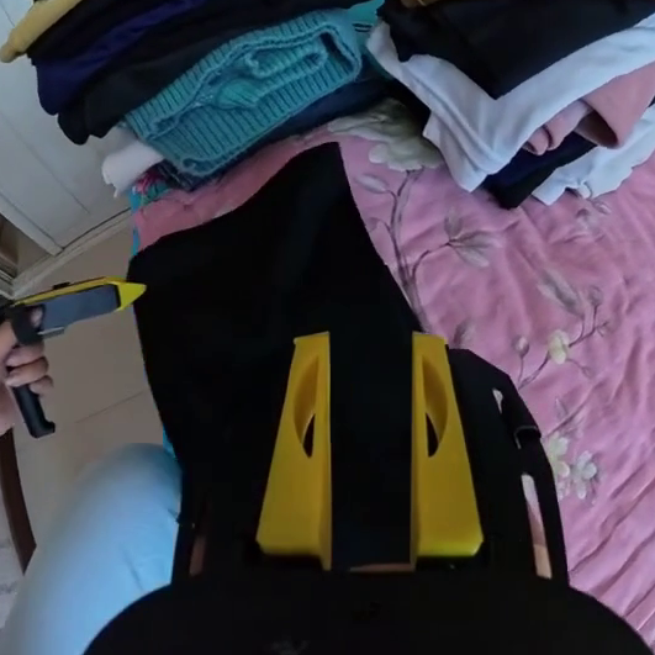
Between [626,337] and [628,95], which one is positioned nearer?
[628,95]

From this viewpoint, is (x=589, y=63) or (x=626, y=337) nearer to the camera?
(x=589, y=63)

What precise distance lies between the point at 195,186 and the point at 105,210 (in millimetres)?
1084

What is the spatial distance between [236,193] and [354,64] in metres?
0.19

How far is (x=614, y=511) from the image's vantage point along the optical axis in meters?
0.22

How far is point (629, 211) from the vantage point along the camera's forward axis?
310 mm

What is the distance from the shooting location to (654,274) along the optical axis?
28.1 centimetres

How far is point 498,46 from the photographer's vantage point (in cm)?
19.5

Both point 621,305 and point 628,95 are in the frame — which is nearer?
point 628,95

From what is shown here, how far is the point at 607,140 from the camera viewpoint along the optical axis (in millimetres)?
209

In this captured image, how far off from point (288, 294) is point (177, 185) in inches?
9.05

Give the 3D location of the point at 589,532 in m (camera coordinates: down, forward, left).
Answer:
(0.180, 0.214, -0.223)

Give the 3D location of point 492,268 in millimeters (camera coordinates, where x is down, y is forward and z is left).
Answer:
(-57, 300, -154)

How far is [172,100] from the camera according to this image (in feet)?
0.93

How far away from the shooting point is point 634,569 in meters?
0.19

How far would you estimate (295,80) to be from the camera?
0.31 metres

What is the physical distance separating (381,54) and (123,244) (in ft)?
3.89

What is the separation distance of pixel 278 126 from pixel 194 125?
99mm

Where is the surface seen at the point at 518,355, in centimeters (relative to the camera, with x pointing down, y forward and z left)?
(2.4, 26.6, -16.2)

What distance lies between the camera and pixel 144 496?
0.30 metres

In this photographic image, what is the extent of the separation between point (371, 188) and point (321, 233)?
81 mm
